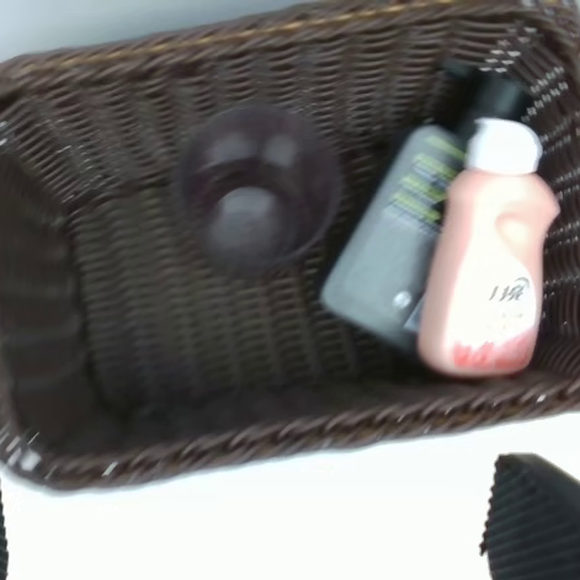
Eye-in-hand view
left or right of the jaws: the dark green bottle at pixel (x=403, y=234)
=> right
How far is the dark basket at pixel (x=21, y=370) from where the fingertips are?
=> 0.222 meters
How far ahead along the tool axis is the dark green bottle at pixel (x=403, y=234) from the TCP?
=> 0.225 meters
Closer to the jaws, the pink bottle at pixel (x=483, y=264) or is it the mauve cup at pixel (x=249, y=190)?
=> the pink bottle
